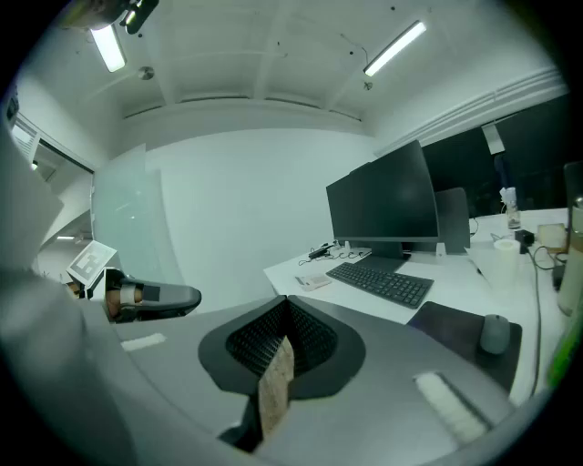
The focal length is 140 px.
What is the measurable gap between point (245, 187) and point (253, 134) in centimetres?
81.6

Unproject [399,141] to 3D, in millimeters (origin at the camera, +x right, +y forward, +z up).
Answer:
(2039, 1934, 1710)

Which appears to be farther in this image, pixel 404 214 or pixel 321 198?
pixel 321 198

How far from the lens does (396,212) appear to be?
40.6 cm

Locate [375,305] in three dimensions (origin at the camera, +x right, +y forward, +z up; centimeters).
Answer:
(23.3, 32.2, -20.5)

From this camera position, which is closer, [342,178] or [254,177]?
[342,178]

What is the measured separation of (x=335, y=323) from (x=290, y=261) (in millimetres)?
977

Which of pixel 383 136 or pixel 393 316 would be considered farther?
pixel 383 136

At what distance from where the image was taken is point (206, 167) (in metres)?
1.428

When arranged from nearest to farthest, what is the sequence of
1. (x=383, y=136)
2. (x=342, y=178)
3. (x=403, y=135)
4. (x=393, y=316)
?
1. (x=393, y=316)
2. (x=342, y=178)
3. (x=403, y=135)
4. (x=383, y=136)

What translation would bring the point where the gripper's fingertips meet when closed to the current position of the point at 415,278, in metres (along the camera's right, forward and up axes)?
(0.384, 0.216, -0.091)

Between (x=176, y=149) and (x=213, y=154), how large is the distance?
534 mm

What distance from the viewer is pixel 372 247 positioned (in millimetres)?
632

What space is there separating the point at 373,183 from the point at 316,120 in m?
2.423

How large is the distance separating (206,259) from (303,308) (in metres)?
1.637

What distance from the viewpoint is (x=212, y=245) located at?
1416 mm

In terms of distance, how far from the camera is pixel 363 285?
42.0 cm

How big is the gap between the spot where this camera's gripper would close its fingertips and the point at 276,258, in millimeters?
1547

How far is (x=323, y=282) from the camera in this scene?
0.544 meters

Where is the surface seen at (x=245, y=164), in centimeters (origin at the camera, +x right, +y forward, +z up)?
(-57.9, 158.0, 84.6)

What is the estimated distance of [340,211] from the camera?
699 mm

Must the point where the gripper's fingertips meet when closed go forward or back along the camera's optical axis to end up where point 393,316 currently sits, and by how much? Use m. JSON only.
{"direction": "forward", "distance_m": 0.149}

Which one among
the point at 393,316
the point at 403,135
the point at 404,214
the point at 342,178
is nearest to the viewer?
the point at 393,316

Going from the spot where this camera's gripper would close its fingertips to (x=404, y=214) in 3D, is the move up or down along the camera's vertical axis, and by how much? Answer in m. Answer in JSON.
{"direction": "up", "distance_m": 0.110}

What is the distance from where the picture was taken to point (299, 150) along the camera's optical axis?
1.831 meters

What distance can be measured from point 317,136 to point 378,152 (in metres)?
1.473

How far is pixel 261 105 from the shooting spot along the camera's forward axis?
1734 millimetres
